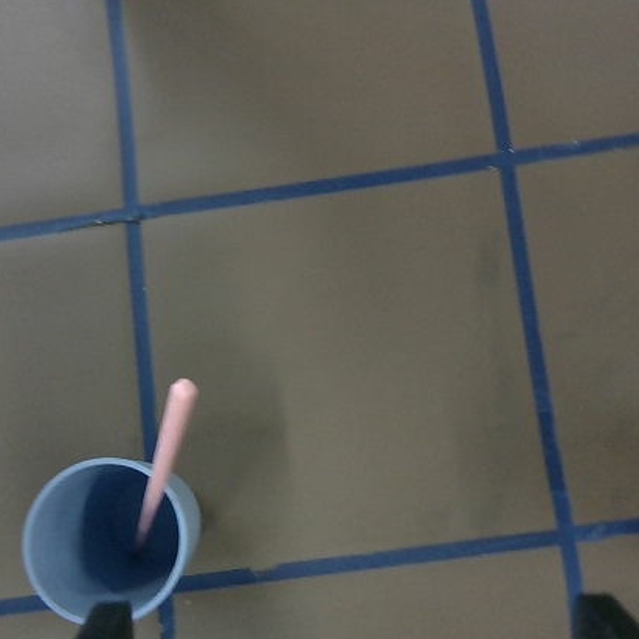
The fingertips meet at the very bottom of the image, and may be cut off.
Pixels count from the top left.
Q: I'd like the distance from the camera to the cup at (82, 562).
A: 388 millimetres
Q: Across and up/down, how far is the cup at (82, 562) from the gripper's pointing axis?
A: left: 127 millimetres, down: 80 millimetres
